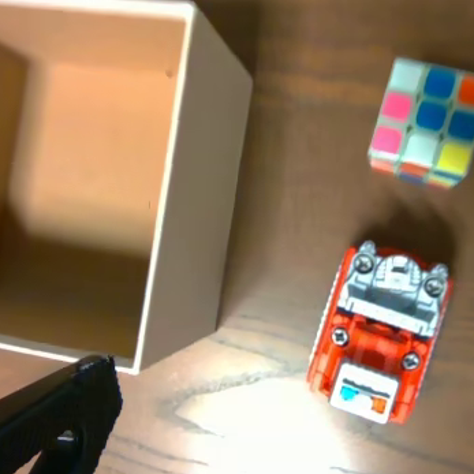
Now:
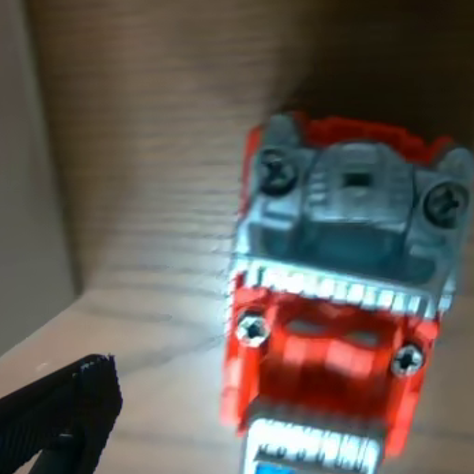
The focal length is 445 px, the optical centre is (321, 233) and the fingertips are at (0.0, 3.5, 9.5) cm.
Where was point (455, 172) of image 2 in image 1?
[439, 274]
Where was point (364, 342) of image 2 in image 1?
[393, 341]
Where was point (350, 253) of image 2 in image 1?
[390, 304]
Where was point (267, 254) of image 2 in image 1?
[355, 297]
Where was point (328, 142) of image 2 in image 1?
[387, 254]
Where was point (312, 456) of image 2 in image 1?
[367, 386]
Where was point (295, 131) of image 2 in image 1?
[374, 248]
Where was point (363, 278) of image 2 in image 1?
[397, 312]
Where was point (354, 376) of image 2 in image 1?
[388, 356]
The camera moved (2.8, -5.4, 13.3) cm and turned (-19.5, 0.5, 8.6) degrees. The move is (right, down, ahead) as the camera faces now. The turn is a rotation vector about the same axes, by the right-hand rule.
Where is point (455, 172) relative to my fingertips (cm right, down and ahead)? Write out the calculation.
Same point in image 1: (439, 274)
Lens distortion: small
Corrected for the turn = (439, 274) rotated by (19.5, -0.5, -8.6) degrees = (432, 102)
Disparity in y = 102 - 172 = -70 px
Pixels from centre = 102 - 233 = -131 px
Depth = (focal length · move down - pixels from centre · move ahead) / disparity = (445 · (-5.4) - (-131) · 13.3) / (-70) = (-2403 - (-1742.3)) / (-70) = -660.7 / (-70) = 9.4 cm
Right of the camera = (x - centre x) · depth / focal length = (455 - 321) · 9.4 / 445 = 2.8 cm
Down from the camera = (y - centre y) · depth / focal length = (172 - 233) · 9.4 / 445 = -1.3 cm
Offset = (right, down, depth) - fingertips = (2.8, -1.3, 9.4) - (0.0, 3.5, 9.5) = (2.8, -4.8, -0.1) cm
Would closing now pinch that exact spot? no
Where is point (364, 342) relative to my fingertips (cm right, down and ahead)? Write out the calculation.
Same point in image 1: (393, 341)
Lens distortion: small
Corrected for the turn = (393, 341) rotated by (19.5, -0.5, -8.6) degrees = (391, 176)
Disparity in y = 176 - 342 = -166 px
Pixels from centre = 176 - 233 = -57 px
Depth = (focal length · move down - pixels from centre · move ahead) / disparity = (445 · (-5.4) - (-57) · 13.3) / (-166) = (-2403 - (-758.1)) / (-166) = -1644.9 / (-166) = 9.9 cm
Right of the camera = (x - centre x) · depth / focal length = (364 - 321) · 9.9 / 445 = 1.0 cm
Down from the camera = (y - centre y) · depth / focal length = (342 - 233) · 9.9 / 445 = 2.4 cm
Offset = (right, down, depth) - fingertips = (1.0, 2.4, 9.9) - (0.0, 3.5, 9.5) = (1.0, -1.1, 0.4) cm
Would closing now pinch that exact spot? maybe
